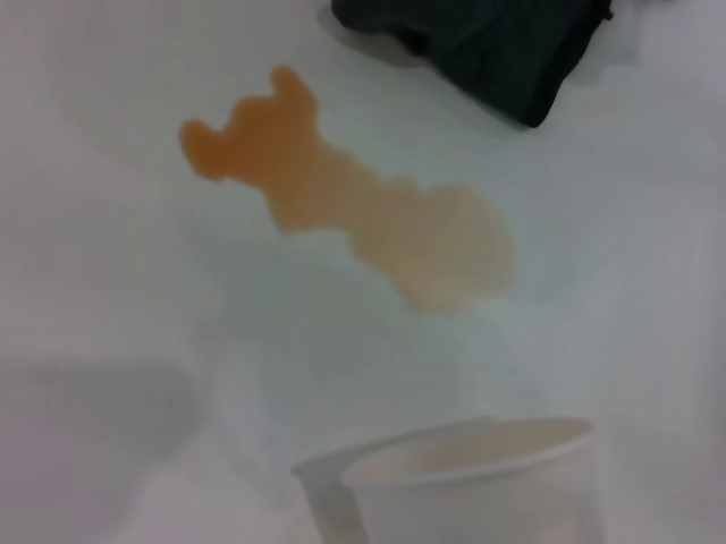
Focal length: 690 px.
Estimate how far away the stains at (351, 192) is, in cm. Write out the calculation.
Actual size ≈ 12.1 cm
Endpoints: (233, 113), (496, 290)
Size in the image = √((496 − 233)² + (290 − 113)²) = 317 px
Depth = focal length × actual size / size in the image = 690 × 12.1 / 317 = 26.3 cm
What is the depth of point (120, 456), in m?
0.22
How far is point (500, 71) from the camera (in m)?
0.29
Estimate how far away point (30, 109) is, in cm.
24.0
